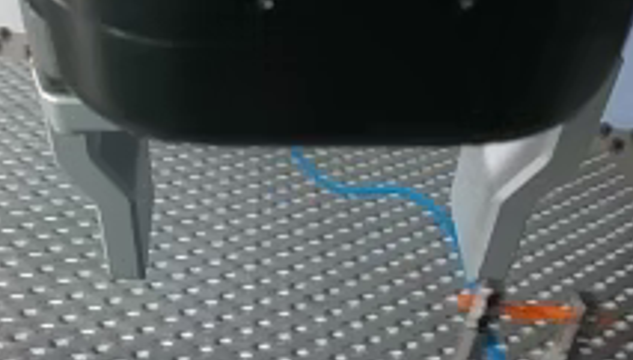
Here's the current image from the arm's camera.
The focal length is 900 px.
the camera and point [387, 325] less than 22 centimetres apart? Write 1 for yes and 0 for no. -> 0
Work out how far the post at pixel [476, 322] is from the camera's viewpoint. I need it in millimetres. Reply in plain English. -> Looking through the camera, the post at pixel [476, 322] is about 237 millimetres away.
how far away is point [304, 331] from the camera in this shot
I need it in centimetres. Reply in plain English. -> Measured from the camera, point [304, 331] is 47.9 centimetres away.
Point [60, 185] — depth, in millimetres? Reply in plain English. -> In this image, the depth of point [60, 185] is roughly 563 millimetres.
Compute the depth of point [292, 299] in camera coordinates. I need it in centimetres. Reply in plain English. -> From the viewpoint of this photo, point [292, 299] is 50.2 centimetres away.
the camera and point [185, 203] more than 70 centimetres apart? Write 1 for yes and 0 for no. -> 0
